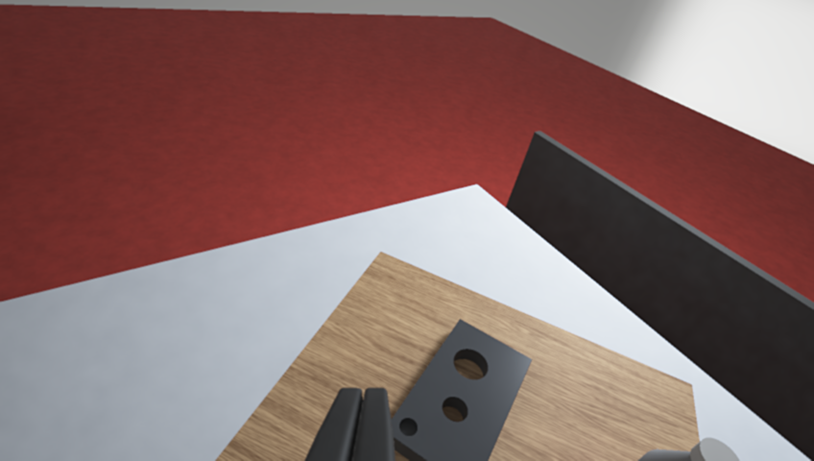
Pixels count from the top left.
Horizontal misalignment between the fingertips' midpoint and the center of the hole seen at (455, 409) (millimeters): 246 mm
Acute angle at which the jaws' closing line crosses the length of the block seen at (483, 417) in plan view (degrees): 59°
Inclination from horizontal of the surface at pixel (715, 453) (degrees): 0°
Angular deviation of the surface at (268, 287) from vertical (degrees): 90°
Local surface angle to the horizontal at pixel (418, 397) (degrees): 0°
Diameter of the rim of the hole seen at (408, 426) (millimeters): 21 mm
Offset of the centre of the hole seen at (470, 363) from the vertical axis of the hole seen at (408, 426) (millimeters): 121 mm
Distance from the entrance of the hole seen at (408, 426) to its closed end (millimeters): 10 mm
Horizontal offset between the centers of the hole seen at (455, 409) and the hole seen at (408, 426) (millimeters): 61 mm
